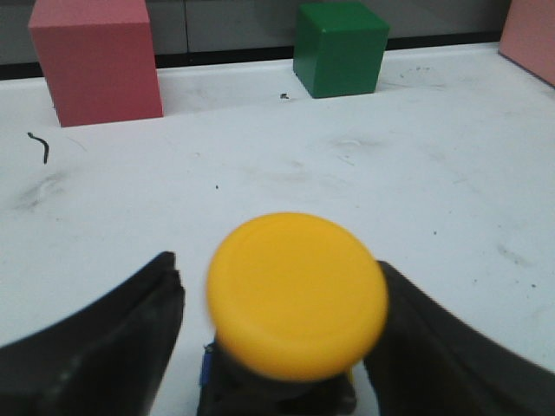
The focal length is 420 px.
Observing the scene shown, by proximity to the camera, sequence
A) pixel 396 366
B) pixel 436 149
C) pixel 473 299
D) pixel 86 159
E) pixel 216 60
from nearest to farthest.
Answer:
pixel 396 366 < pixel 473 299 < pixel 86 159 < pixel 436 149 < pixel 216 60

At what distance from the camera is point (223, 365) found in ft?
0.32

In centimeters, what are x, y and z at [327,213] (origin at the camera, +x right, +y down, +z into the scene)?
(2.4, 1.2, 20.6)

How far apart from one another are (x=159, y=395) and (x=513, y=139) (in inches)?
9.82

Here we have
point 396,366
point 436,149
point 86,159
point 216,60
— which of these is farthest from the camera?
point 216,60

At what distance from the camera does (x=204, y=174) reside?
0.736 ft

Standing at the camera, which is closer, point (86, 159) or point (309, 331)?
point (309, 331)

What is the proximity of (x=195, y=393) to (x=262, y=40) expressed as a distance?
0.27m

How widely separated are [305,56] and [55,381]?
0.27m

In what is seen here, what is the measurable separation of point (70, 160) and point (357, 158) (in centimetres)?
15.7

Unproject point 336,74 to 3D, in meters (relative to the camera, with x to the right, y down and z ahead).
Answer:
(0.040, -0.077, 0.289)

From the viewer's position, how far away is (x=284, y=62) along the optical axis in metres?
0.34

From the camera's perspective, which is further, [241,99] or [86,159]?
[241,99]

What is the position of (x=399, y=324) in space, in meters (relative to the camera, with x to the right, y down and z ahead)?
(0.025, 0.028, 0.090)

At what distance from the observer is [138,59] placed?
0.783 feet

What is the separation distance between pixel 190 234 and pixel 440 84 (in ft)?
0.77

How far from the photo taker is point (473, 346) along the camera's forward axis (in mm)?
74

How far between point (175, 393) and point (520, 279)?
0.14 m

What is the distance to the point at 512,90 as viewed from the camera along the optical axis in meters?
0.32

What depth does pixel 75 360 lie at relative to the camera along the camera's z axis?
0.07 meters

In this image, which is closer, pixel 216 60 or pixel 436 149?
pixel 436 149

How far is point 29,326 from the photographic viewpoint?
0.491 feet

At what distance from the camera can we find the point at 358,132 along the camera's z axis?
267mm
